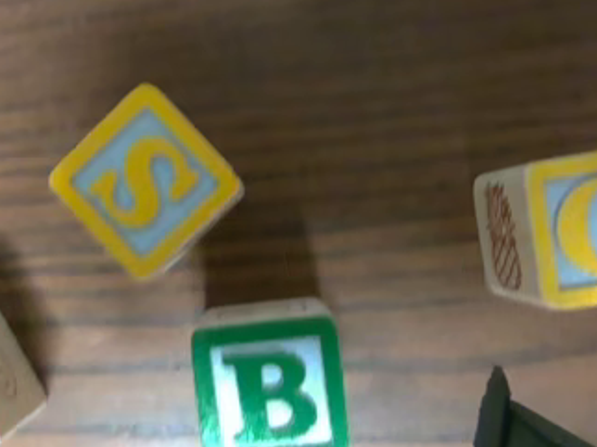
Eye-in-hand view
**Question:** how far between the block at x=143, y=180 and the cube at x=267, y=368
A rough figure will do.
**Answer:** 5 cm

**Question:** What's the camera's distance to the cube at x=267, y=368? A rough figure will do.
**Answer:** 12 cm

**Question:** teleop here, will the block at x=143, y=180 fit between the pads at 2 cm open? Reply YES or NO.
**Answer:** NO

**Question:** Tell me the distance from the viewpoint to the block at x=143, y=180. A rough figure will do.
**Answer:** 12 cm

